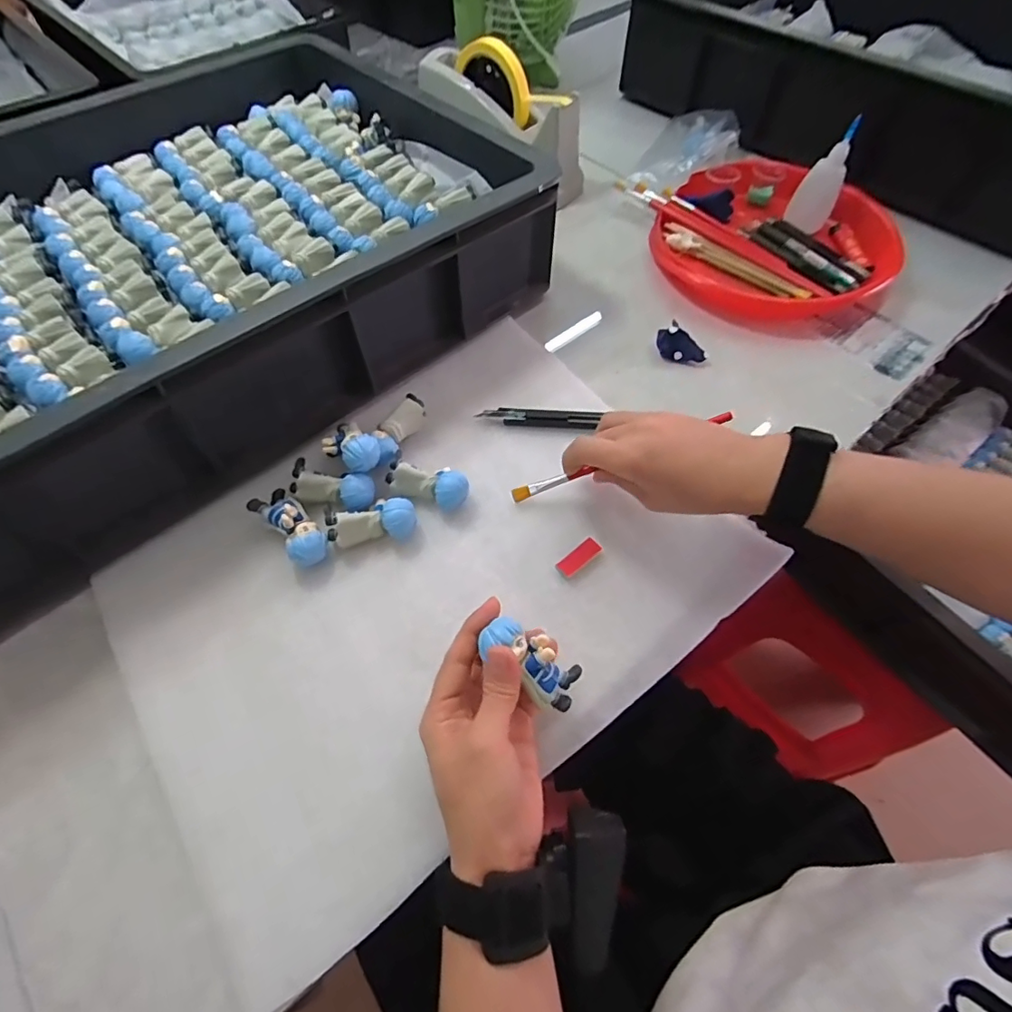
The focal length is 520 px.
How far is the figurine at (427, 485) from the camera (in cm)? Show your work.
Edge pixels: (386, 475), (468, 495)
Actual size ≈ 6.5 cm
Size in pixels = √((468 − 386)² + (495 − 475)²) = 84 px
Depth = focal length × actual size ÷ size in pixels = 520 × 6.5 ÷ 84 = 40.2 cm
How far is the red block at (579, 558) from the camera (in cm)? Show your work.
Edge pixels: (560, 574), (598, 542)
Actual size ≈ 3.5 cm
Size in pixels = √((598 − 560)² + (574 − 542)²) = 50 px
Depth = focal length × actual size ÷ size in pixels = 520 × 3.5 ÷ 50 = 36.4 cm
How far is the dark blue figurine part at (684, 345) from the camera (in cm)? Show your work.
Edge pixels: (661, 328), (695, 365)
Actual size ≈ 4.7 cm
Size in pixels = √((695 − 661)² + (365 − 328)²) = 50 px
Depth = focal length × actual size ÷ size in pixels = 520 × 4.7 ÷ 50 = 48.9 cm
